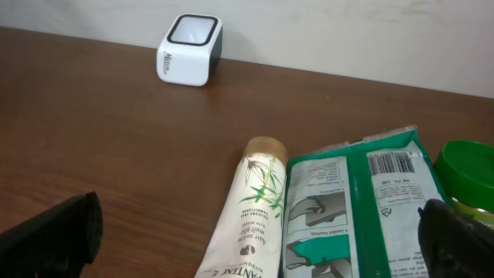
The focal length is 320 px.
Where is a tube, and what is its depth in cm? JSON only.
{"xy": [251, 212], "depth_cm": 26.6}
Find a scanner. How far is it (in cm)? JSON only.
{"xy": [190, 49], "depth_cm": 52.7}
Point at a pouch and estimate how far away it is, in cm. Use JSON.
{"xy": [361, 208], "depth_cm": 26.6}
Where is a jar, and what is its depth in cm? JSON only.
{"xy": [481, 180], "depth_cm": 25.2}
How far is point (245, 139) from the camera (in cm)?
42.4
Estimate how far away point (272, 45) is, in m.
0.634
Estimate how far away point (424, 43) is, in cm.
56.1
